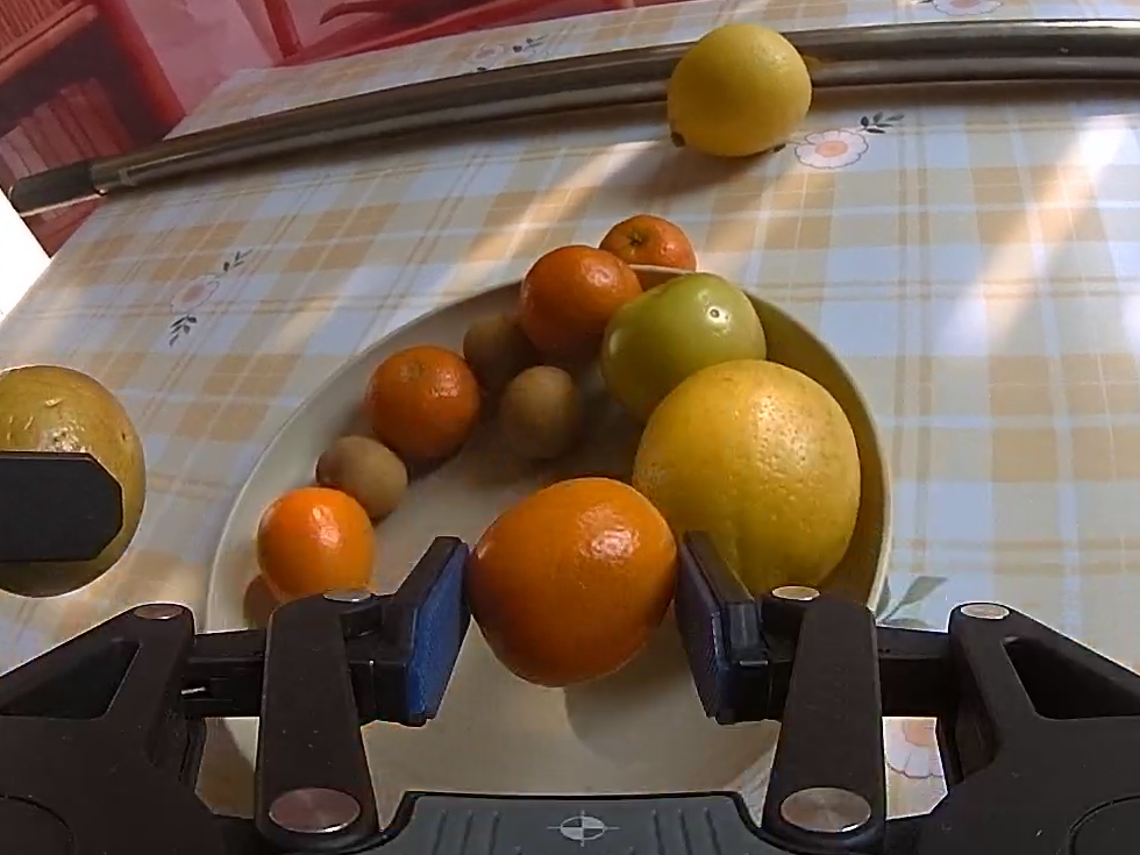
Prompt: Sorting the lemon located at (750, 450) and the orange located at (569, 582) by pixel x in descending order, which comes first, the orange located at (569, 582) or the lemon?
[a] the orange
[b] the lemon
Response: [b] the lemon

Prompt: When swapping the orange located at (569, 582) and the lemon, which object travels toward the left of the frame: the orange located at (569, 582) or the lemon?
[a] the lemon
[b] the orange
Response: [a] the lemon

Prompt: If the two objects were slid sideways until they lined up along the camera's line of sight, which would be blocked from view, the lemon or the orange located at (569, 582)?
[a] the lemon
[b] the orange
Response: [a] the lemon

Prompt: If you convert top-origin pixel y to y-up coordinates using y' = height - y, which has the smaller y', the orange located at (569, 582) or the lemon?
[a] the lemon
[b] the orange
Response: [b] the orange

